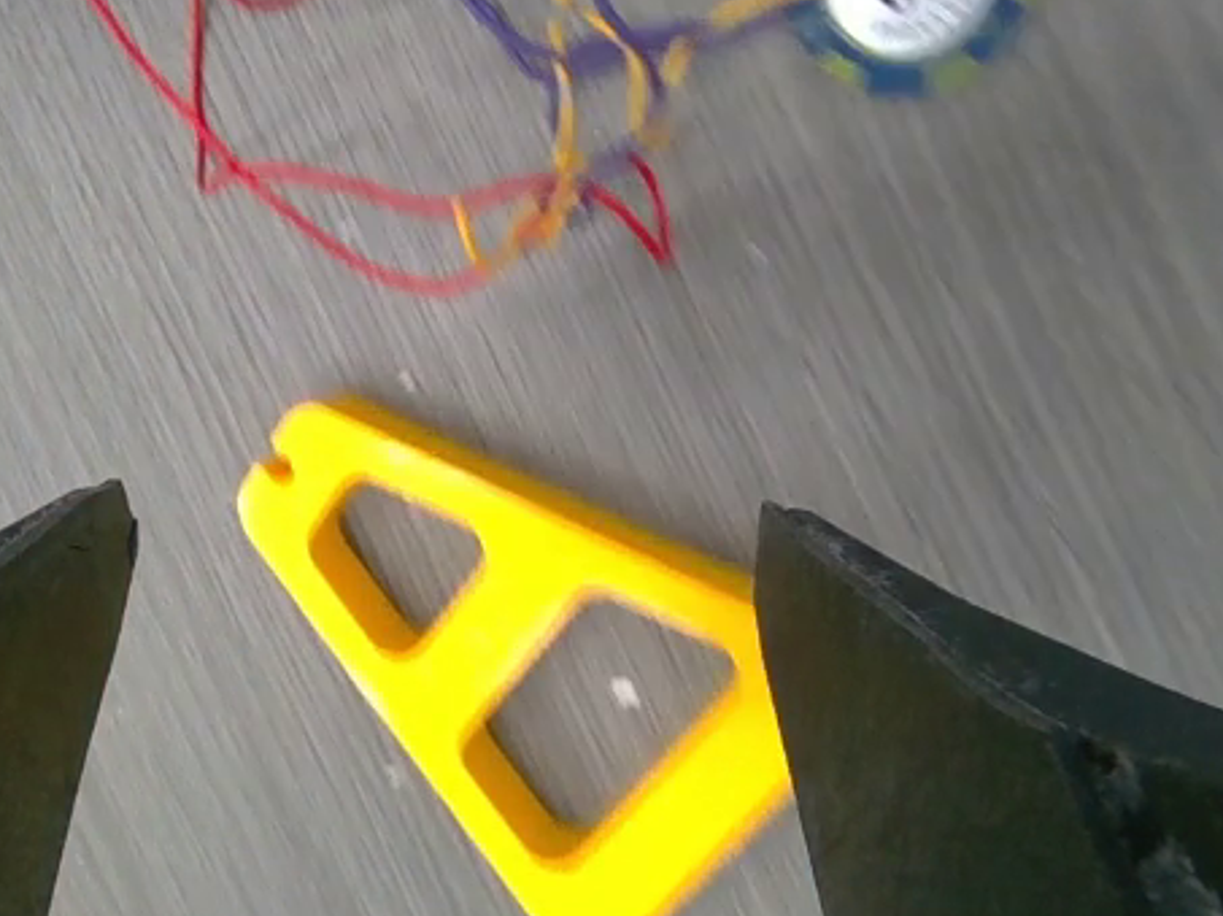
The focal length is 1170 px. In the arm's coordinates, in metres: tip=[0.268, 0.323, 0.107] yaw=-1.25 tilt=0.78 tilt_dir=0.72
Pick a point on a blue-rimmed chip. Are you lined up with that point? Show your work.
Blue-rimmed chip: at (903, 25)
Where the gripper would land if lowered straight down: (610, 399)
Error right in the image ≈ 0.051 m
Error up in the image ≈ 0.071 m
Image right, in the arm's axes = (cos(yaw), sin(yaw)) = (cos(-1.25), sin(-1.25)) = (0.315, -0.949)
Image up, in the arm's axes = (-sin(yaw), cos(yaw)) = (0.949, 0.315)
Move = error right × image right + error up × image up = 0.051 × (0.315, -0.949) + 0.071 × (0.949, 0.315) = (0.083, -0.026) m
New position = tip + move = (0.268, 0.323) + (0.083, -0.026) = (0.351, 0.297) m
Length of the move = √(0.083² + (-0.026)²) = 0.087 m
Lined up (within 0.02 m)? 0.087 ≥ 0.02, so no
